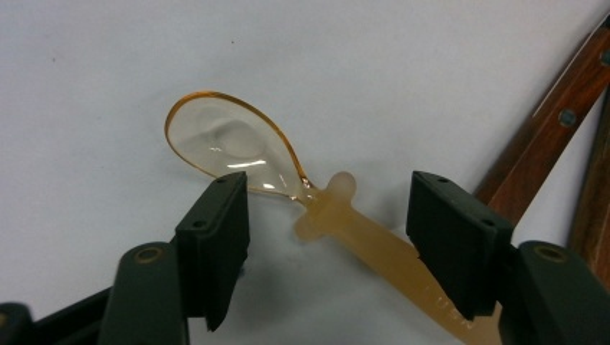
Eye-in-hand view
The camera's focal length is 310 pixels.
### What depth would a depth sensor at the camera report for pixel (255, 199) in inches? Round it. Spell it out.
four inches

### What's the distance to pixel (550, 196) from the camera position in inches? Round it. Spell it out.
five inches

### i need the depth for pixel (243, 20)
I need it in inches. Round it. Spell it out.
four inches

